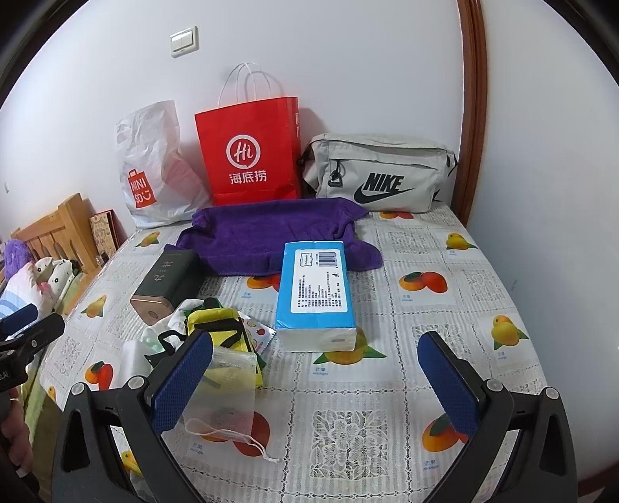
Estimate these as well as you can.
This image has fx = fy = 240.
Distance of the surface at (288, 204) relative to the surface at (508, 358)? 525 millimeters
Which is closer to where the photo was taken from, the surface at (217, 333) or the surface at (306, 415)? the surface at (306, 415)
What depth would a depth sensor at the camera report for the surface at (188, 440)? 181 millimeters
For this image, determine the depth of the surface at (288, 204). 553 millimeters
Between the surface at (211, 73) and the surface at (306, 415), how far is it? 776 millimeters
Compute the depth of the surface at (508, 358) in camera coordinates. 222 millimeters
